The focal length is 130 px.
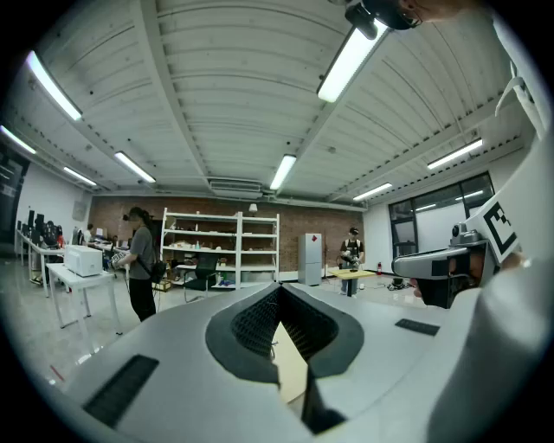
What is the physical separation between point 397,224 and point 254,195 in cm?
495.7

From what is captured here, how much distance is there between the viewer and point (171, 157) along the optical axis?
206.8 centimetres

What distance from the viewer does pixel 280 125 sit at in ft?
5.330

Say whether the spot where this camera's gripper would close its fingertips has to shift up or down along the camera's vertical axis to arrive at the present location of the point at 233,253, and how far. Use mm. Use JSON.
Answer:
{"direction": "down", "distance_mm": 921}

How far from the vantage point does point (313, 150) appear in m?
2.119

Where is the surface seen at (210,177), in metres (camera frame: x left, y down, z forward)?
(1.521, -0.914, 2.616)

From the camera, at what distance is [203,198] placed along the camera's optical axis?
11.453ft

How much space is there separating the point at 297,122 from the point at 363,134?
1068 mm

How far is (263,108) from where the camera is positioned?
4.396 feet

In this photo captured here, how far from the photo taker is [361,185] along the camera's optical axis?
117.39 inches

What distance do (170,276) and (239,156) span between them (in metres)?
3.183

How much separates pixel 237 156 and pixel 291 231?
8.660 feet

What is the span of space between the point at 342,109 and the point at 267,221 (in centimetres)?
281.2

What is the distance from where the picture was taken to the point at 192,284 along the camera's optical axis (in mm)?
1931

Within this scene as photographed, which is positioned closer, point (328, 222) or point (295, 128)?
point (295, 128)

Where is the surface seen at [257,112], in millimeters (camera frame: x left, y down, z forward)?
(285, -1381, 1389)

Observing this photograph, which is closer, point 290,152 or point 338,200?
point 290,152

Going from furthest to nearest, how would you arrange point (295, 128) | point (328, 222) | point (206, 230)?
1. point (328, 222)
2. point (206, 230)
3. point (295, 128)

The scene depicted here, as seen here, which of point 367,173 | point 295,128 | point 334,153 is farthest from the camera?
point 367,173

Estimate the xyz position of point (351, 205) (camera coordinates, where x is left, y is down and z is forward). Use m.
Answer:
(-2.676, -0.504, 4.465)

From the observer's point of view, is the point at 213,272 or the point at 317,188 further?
the point at 317,188

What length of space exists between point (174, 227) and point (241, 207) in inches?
76.17

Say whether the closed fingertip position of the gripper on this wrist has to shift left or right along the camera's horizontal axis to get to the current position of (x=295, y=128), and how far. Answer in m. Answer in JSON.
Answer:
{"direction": "right", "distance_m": 0.223}

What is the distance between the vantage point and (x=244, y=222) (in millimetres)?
3656

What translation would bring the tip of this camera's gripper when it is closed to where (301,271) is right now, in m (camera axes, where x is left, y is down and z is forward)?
(-0.626, 1.455, 3.467)

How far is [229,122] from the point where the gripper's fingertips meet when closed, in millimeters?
2117

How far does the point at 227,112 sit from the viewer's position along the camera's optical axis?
1359mm
